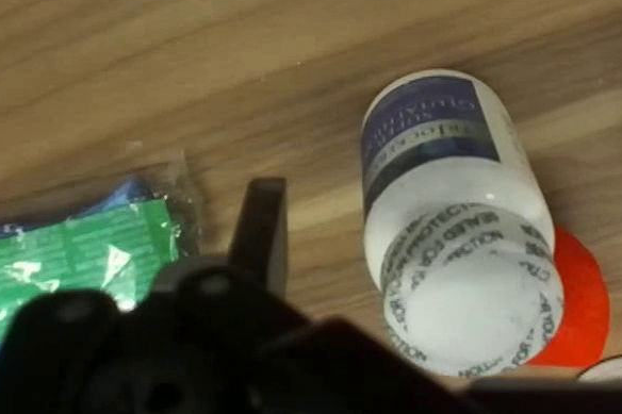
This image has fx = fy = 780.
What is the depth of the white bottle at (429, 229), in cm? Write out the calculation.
Physical size ≈ 4.3 cm
Opposite edges: (365, 246), (544, 201)
Size in the image = √((544 - 365)² + (246 - 201)²) = 185 px
Distance from the camera = focal length · physical size / size in the image = 780 · 4.3 / 185 = 18.1 cm
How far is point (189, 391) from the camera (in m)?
0.114
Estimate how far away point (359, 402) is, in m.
0.084
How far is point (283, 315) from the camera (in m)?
0.105
